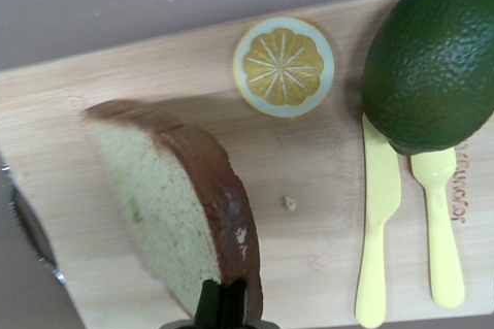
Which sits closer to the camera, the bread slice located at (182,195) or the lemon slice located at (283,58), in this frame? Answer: bread slice
